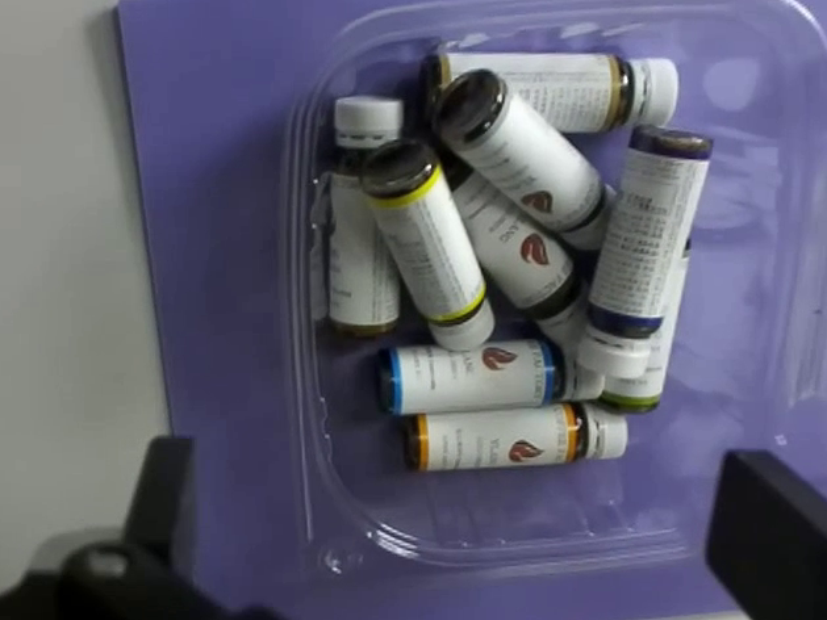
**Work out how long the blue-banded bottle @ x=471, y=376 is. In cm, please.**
It's about 6.7 cm long.

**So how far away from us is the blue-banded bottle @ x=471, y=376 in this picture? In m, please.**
The blue-banded bottle @ x=471, y=376 sits about 0.332 m away.

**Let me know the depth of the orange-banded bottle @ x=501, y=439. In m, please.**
I'd say 0.341 m.

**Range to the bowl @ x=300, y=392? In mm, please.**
It's roughly 358 mm from the lens.

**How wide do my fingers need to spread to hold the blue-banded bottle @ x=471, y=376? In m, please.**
Somewhere near 0.023 m.

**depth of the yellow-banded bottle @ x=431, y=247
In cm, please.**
29.6 cm or so.

